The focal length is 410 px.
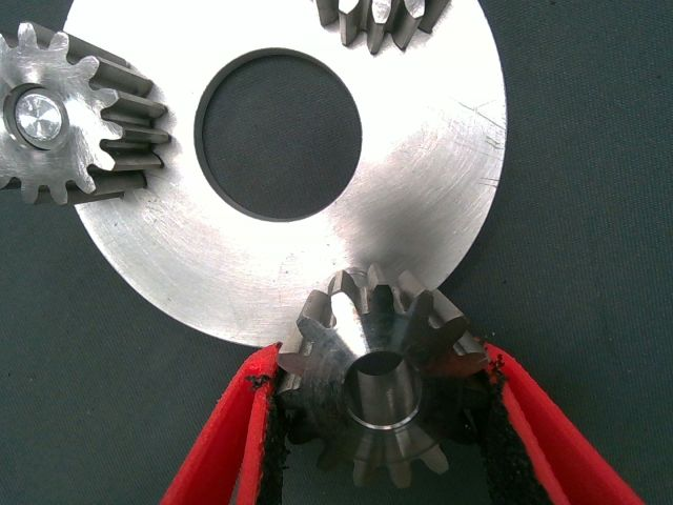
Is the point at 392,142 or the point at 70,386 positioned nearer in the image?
the point at 392,142

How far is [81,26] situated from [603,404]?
21.3 cm

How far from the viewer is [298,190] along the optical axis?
13.1 centimetres

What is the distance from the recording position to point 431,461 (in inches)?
3.14

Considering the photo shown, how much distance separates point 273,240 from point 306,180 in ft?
0.07

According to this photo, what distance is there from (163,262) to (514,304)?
4.70 inches

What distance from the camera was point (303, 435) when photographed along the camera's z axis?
80 mm

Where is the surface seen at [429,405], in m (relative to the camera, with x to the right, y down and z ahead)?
(0.016, 0.030, 0.076)

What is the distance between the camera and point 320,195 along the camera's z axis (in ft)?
0.43

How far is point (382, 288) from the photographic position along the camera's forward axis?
0.08 metres

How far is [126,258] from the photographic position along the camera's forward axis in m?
0.13

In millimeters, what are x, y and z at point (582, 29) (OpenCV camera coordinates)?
(73, -66, 122)

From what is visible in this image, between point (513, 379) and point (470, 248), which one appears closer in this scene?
point (513, 379)

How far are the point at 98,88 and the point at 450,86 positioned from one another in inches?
3.67

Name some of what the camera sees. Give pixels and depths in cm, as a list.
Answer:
- smaller gear [378,384]: 8.4 cm
- silver disc [420,199]: 12.5 cm

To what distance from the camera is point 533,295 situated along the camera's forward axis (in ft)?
0.46

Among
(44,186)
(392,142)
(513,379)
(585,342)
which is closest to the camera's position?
(513,379)

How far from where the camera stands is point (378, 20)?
0.304 ft
